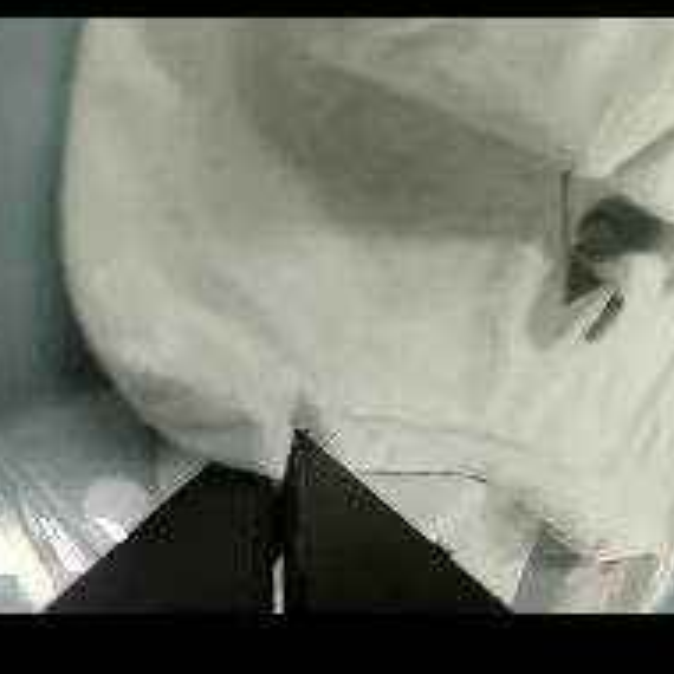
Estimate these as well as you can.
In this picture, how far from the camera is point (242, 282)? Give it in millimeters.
about 168mm
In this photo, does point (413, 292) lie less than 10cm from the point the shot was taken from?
no
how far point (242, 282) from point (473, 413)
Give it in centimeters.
about 11.4cm
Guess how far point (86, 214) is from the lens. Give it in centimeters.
about 13.4cm
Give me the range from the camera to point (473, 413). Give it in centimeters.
about 26.0cm
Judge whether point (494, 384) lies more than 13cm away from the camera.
yes
